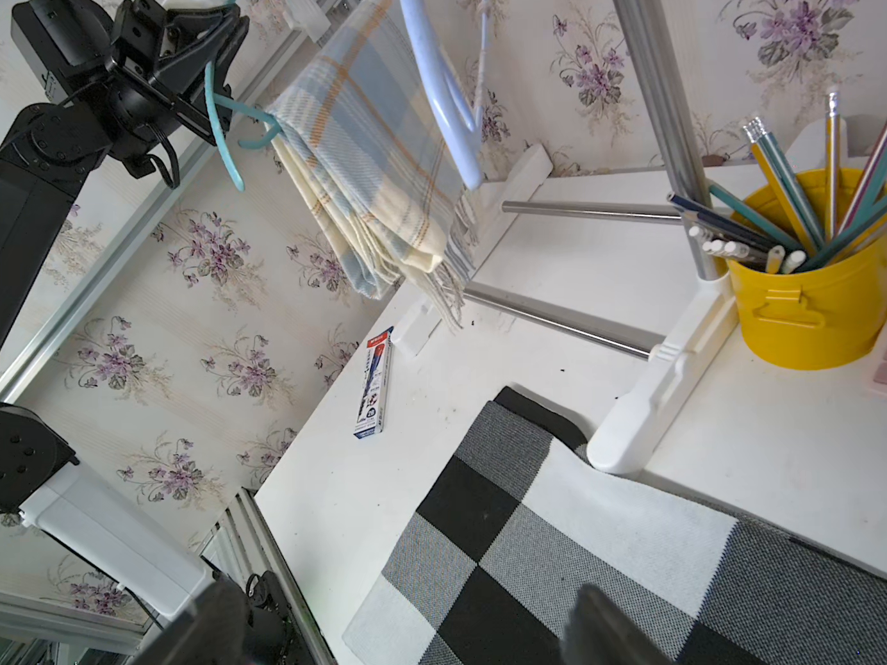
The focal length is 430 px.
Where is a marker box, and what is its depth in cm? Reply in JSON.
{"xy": [370, 425], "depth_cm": 65.1}
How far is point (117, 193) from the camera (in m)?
0.61
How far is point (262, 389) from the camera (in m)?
0.80
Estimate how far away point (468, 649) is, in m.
0.40
